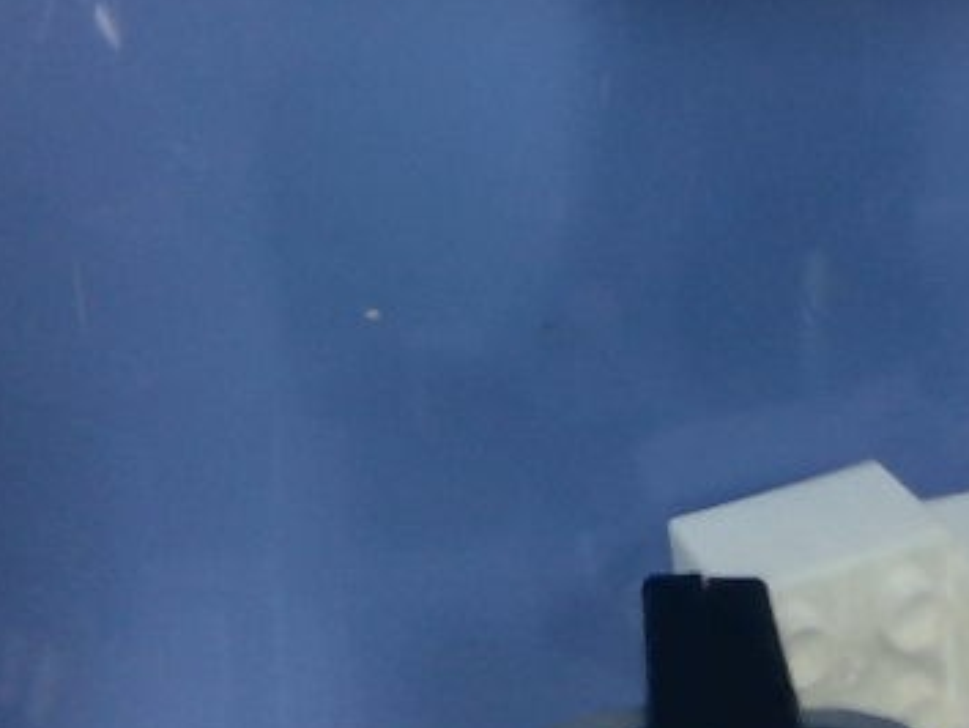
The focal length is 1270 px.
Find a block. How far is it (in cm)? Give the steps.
Position in the image: (849, 551)
Edges: (762, 494), (949, 698)
Span in pixels = sqrt((949 - 762)^2 + (698 - 494)^2) = 277 px
Actual span: about 3.4 cm
Depth = focal length * actual span / span in pixels = 1270 * 3.4 / 277 = 15.6 cm
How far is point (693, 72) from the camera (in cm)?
15.3
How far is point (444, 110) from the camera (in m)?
0.147
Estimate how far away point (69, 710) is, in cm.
15.9
